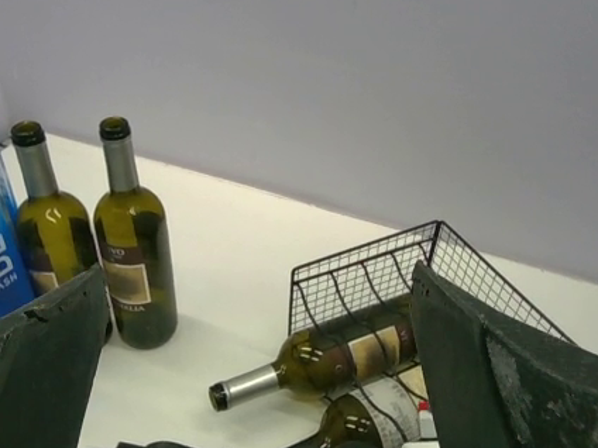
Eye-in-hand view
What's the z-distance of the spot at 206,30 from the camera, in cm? approximately 79.0 cm
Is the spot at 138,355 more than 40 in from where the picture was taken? no
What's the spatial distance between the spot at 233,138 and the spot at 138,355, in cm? approximately 38.6 cm
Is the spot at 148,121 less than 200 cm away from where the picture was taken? yes
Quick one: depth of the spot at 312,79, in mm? approximately 777 mm
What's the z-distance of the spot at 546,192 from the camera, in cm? approximately 75.3 cm
